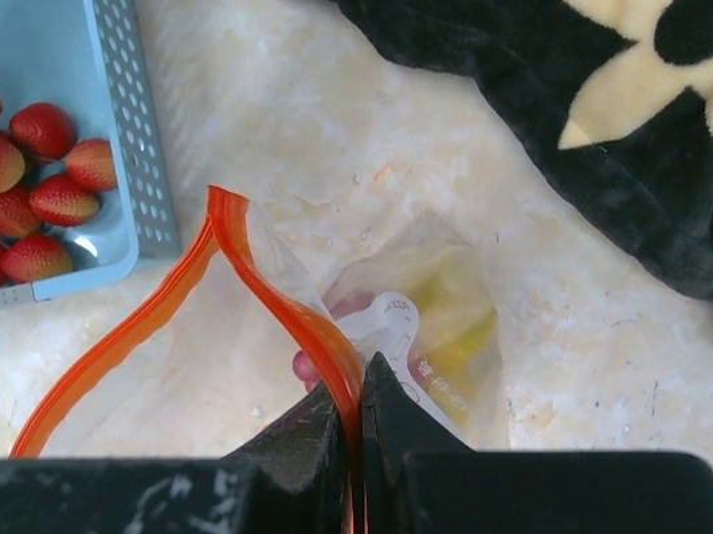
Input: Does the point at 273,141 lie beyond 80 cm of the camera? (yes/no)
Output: No
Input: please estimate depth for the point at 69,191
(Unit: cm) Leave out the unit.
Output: 35.1
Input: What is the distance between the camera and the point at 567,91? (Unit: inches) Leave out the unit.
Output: 11.0
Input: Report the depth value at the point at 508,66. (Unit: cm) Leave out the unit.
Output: 30.0
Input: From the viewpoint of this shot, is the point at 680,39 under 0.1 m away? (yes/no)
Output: No
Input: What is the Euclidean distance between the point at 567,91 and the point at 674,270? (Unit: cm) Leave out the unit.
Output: 12.3
